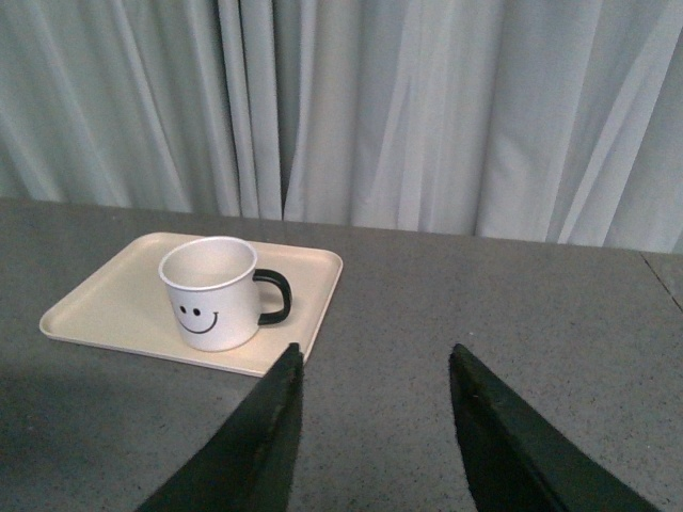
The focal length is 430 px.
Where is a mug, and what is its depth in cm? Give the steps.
Pixel: (209, 274)
Edges: (208, 237), (246, 341)
Span in the image = √((246 − 208)² + (341 − 237)²) = 111 px
Physical span ≈ 11.6 cm
Distance from the camera = focal length × physical span ÷ span in the image = 430 × 11.6 ÷ 111 = 44.9 cm
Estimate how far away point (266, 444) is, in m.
0.068
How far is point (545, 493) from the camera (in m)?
0.060
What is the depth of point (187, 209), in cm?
71.9
